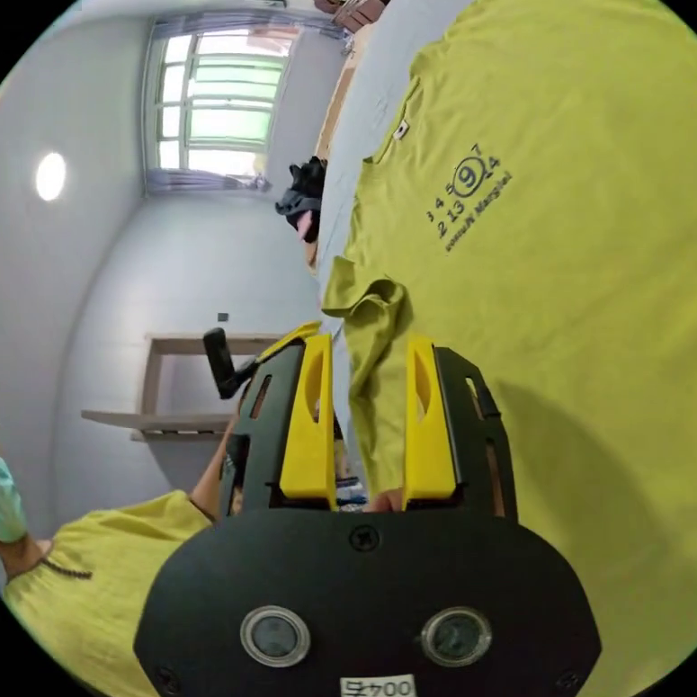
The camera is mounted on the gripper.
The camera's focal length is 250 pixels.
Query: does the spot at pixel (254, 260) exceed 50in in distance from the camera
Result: yes
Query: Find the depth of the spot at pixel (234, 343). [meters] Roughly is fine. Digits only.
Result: 2.31
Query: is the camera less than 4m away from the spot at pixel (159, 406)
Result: yes
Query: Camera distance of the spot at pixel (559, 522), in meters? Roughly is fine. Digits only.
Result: 0.11
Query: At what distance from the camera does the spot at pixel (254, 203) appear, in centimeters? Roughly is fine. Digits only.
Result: 317
